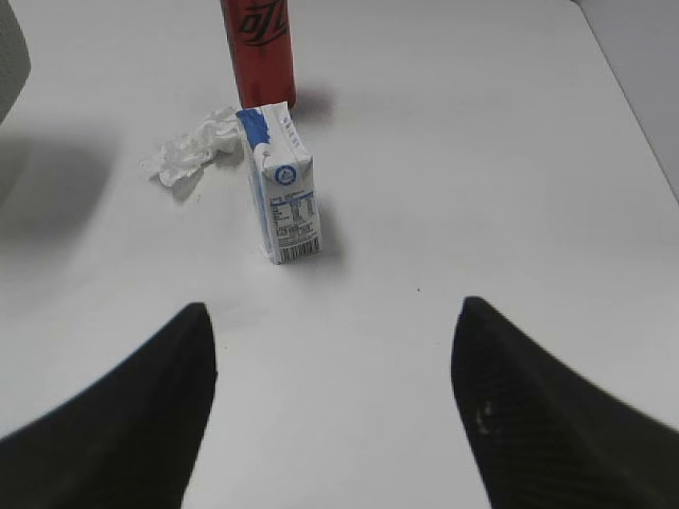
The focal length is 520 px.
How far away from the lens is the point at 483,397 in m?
0.101

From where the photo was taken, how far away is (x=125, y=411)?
0.252 feet

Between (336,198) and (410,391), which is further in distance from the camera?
(336,198)

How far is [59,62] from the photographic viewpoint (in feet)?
1.846

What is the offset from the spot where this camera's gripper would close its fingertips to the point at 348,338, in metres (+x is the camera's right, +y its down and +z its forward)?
(0.006, 0.046, 0.238)

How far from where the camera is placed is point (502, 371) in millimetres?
91

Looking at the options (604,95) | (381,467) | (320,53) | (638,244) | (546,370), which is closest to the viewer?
(546,370)

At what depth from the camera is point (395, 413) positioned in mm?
327

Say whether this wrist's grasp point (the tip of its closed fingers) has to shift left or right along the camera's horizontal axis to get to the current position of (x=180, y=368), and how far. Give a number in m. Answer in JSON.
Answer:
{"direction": "left", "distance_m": 0.029}

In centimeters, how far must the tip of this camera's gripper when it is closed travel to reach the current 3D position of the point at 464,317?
3.0

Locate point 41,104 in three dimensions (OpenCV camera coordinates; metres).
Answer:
(-0.296, -0.129, 0.519)

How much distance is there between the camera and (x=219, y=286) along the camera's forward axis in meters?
0.387

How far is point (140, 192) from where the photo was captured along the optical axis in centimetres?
44.6

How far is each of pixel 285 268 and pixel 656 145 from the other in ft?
1.133

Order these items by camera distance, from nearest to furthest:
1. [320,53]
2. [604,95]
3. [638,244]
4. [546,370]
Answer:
[546,370], [638,244], [604,95], [320,53]

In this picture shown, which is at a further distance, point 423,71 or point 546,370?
point 423,71

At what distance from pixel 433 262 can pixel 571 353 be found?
4.41 inches

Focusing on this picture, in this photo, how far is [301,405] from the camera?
1.084 ft

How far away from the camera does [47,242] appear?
41.4 centimetres

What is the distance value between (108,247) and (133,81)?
0.709 ft

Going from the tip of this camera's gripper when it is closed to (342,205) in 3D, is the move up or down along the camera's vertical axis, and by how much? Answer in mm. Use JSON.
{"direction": "up", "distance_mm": 51}

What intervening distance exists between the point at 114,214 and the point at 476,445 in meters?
0.393

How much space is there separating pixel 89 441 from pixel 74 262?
37.3 centimetres

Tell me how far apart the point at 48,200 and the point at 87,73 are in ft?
0.585

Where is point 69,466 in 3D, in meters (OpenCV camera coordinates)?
(-0.033, 0.028, 0.063)

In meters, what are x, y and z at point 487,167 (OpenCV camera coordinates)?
(0.129, -0.060, 0.461)

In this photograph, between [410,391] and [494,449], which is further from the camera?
[410,391]
